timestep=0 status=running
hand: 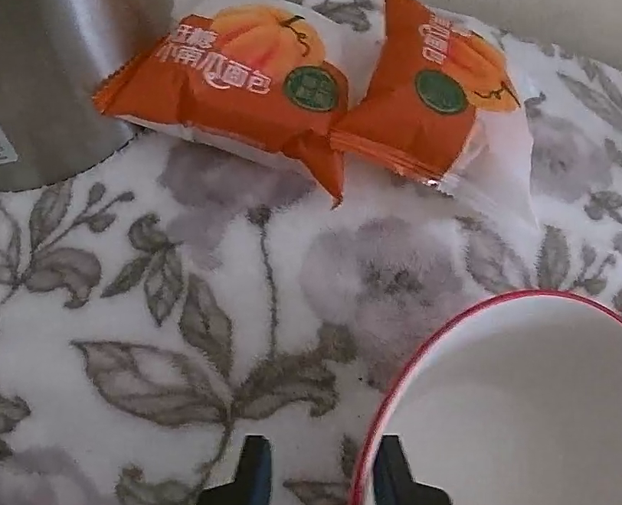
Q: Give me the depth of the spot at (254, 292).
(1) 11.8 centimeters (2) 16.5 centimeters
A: 2
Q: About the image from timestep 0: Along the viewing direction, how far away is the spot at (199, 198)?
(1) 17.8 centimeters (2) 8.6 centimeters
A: 1
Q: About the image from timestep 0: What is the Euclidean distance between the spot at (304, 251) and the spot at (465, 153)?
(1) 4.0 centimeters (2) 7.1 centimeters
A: 2
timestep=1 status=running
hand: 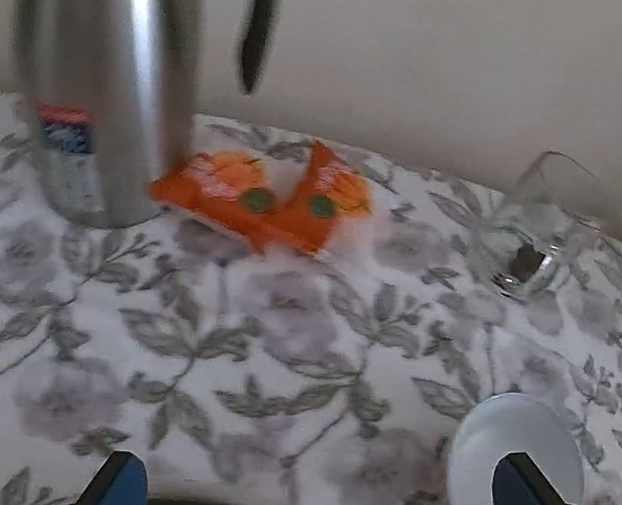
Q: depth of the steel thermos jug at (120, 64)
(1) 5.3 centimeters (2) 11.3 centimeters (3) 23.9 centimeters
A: 3
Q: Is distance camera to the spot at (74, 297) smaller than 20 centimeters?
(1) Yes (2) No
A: 2
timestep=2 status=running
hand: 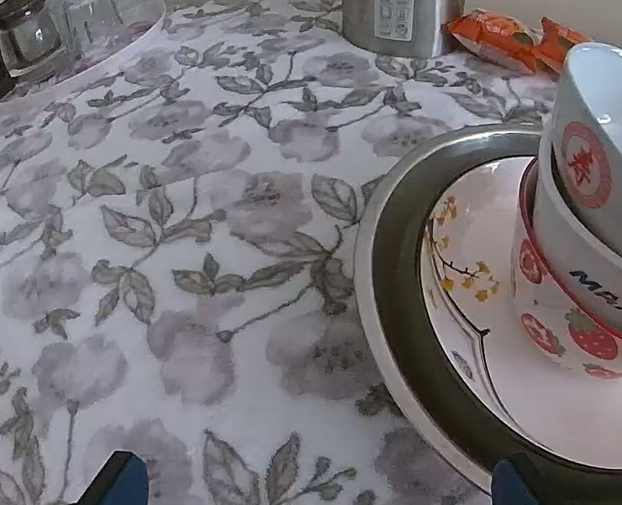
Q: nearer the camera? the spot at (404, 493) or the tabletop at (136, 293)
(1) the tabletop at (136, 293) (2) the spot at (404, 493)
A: 2
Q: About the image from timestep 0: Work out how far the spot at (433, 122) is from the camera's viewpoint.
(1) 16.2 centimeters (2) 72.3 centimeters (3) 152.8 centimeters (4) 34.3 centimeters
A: 1
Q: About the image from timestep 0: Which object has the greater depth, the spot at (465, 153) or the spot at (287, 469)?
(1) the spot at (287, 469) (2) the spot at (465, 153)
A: 2
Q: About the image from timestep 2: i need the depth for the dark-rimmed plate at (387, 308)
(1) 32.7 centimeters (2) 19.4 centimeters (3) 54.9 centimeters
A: 2
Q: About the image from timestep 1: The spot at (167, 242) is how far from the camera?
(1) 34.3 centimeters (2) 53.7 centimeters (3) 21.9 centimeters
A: 1
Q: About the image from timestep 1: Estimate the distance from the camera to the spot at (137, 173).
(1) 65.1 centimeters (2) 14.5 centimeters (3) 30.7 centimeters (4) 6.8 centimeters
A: 3
